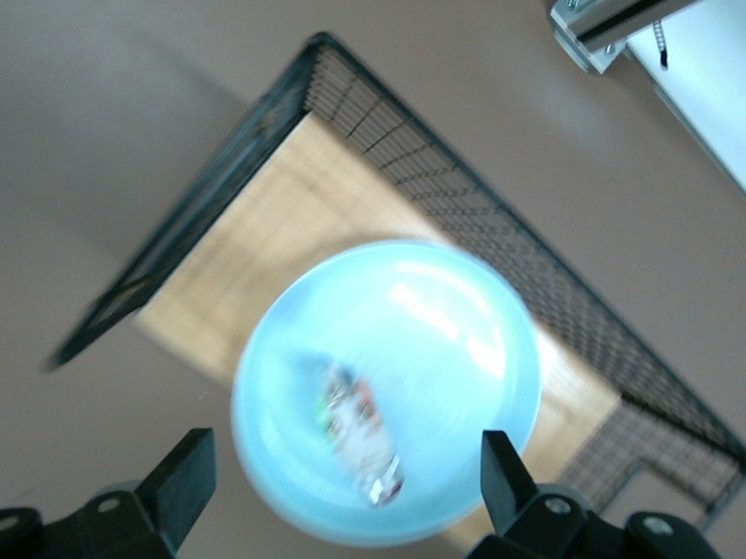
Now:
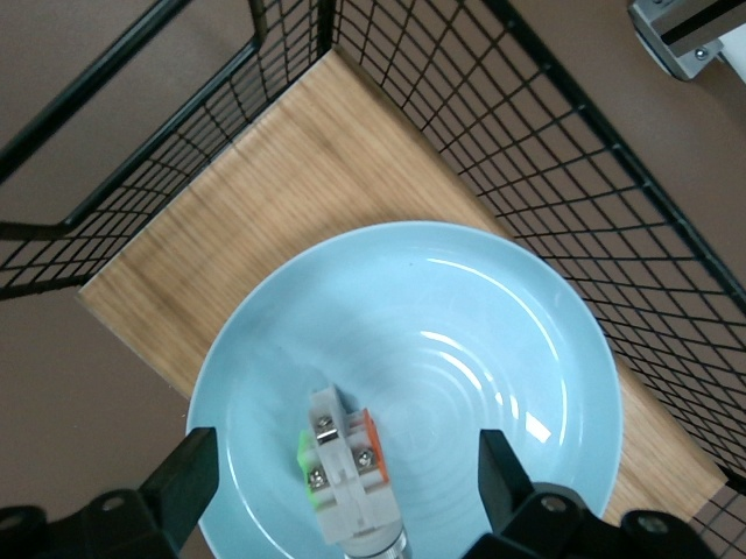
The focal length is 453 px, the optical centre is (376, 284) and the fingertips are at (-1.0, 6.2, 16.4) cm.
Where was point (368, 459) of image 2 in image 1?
[367, 411]
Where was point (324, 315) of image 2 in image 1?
[324, 313]
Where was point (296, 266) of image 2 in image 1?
[303, 282]
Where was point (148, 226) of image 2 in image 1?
[187, 259]
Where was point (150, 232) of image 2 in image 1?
[189, 264]
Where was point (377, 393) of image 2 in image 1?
[368, 362]
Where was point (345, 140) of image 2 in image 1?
[326, 181]
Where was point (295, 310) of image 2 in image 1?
[304, 312]
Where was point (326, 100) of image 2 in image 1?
[308, 154]
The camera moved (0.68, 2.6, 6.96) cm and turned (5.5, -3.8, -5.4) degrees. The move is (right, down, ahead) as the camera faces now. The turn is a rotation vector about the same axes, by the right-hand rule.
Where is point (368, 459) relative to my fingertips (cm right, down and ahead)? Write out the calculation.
In image 1: (367, 411)
Lens distortion: small
With the camera's turn undone = (367, 411) rotated by (-5.5, 3.8, 5.4) degrees = (383, 459)
Disparity in x = 383 - 368 = 15 px
Pixels from centre = 383 - 376 = 7 px
Depth = (focal length * move right - pixels from centre * move ahead) / disparity = (453 * 0.68 - 7 * 6.96) / 15 = (308.04 - 48.72) / 15 = 259.32 / 15 = 17.3 cm
Right of the camera = (x - centre x) * depth / focal length = (368 - 376) * 17.3 / 453 = -0.3 cm
Down from the camera = (y - centre y) * depth / focal length = (459 - 284) * 17.3 / 453 = 6.7 cm
From the fingertips = (right, down, depth) - fingertips = (-0.3, 6.7, 17.3) - (-1.0, 6.2, 16.4) = (0.7, 0.5, 0.9) cm
Would closing now pinch that exact spot? maybe
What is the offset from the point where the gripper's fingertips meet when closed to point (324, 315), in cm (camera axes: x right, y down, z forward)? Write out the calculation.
In image 1: (324, 313)
Lens distortion: small
With the camera's turn undone = (324, 313) rotated by (-5.5, 3.8, 5.4) degrees = (349, 353)
Disparity in y = 353 - 315 = 38 px
Pixels from centre = 353 - 284 = 69 px
Depth = (focal length * move down - pixels from centre * move ahead) / disparity = (453 * 2.6 - 69 * 6.96) / 38 = (1177.8 - 480.24) / 38 = 697.56 / 38 = 18.4 cm
Right of the camera = (x - centre x) * depth / focal length = (324 - 376) * 18.4 / 453 = -2.1 cm
Down from the camera = (y - centre y) * depth / focal length = (315 - 284) * 18.4 / 453 = 1.3 cm
From the fingertips = (right, down, depth) - fingertips = (-2.1, 1.3, 18.4) - (-1.0, 6.2, 16.4) = (-1.1, -4.9, 2.0) cm
Would closing now pinch that exact spot? no
